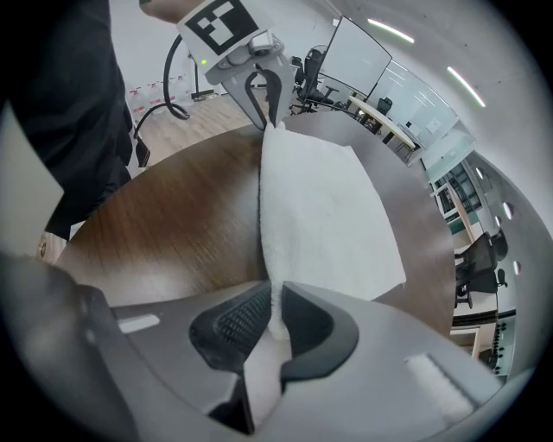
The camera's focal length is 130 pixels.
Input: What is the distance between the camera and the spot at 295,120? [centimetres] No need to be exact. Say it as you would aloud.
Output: twenty-seven centimetres
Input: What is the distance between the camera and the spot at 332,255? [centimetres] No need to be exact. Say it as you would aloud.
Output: fourteen centimetres
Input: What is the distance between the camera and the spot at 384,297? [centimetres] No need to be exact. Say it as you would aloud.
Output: thirteen centimetres
